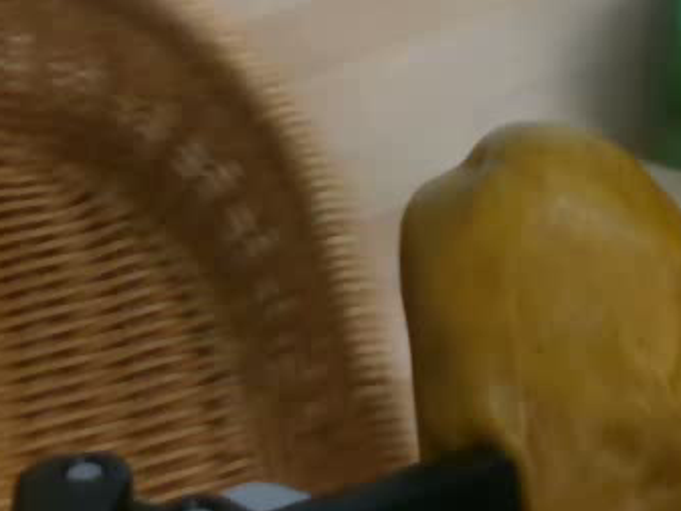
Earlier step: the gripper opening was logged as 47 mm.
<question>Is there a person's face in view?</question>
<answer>No, no face is visible.</answer>
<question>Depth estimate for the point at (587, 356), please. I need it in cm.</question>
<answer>15.0 cm</answer>
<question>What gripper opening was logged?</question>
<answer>47 mm</answer>
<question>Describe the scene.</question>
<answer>A brown wicker basket or tray fills the left side, and a large yellowish, lumpy item that looks like produce is on the right. Dark gripper parts show along the bottom edge. Behind them is a pale, blurry surface with a bit of green at the upper right.</answer>
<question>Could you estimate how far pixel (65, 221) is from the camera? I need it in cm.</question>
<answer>36.0 cm</answer>
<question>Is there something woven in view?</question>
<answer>Yes, on the left.</answer>
